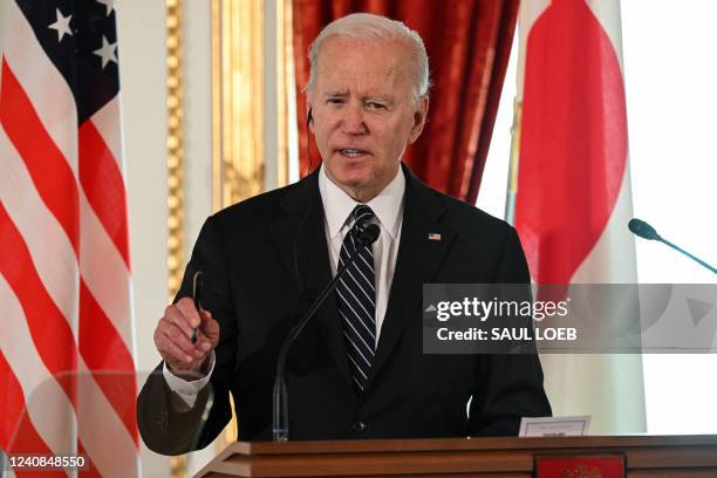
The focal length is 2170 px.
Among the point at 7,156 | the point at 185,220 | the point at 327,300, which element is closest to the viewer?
the point at 327,300

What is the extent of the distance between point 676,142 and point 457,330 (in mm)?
3714

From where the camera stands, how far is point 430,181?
823 centimetres

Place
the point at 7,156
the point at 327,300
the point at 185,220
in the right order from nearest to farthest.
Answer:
the point at 327,300
the point at 7,156
the point at 185,220

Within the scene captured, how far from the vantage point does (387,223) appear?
17.7 feet

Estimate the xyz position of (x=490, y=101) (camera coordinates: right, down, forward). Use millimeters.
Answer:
(509, -531, 8375)

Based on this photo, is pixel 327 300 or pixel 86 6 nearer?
pixel 327 300

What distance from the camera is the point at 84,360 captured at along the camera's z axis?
24.0 feet

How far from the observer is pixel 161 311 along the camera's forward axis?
26.3 ft

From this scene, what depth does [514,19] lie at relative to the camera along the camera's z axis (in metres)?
8.41

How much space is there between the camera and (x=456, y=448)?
3566 millimetres

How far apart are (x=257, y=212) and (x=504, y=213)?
10.8 feet

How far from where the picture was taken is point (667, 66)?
28.8 feet

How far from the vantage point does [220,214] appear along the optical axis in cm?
541

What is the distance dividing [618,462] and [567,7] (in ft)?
15.2

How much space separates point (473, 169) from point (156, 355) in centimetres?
141

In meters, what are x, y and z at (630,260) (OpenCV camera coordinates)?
(0.98, 0.08, 7.79)

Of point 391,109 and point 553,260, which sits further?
point 553,260

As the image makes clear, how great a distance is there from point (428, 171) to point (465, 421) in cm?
314

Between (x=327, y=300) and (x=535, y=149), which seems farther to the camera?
(x=535, y=149)

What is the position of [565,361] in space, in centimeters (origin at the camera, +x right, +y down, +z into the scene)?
(74, 44, 777)

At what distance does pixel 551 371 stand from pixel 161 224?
156 cm

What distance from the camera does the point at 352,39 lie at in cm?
529
